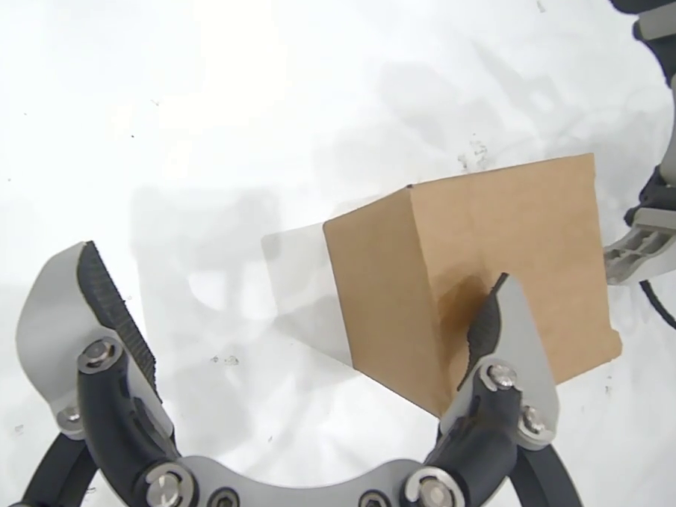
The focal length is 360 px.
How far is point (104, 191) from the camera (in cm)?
16.4
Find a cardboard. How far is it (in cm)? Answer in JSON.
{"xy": [419, 257], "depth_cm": 11.7}
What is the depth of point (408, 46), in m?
0.213
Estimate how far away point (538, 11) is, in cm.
24.5
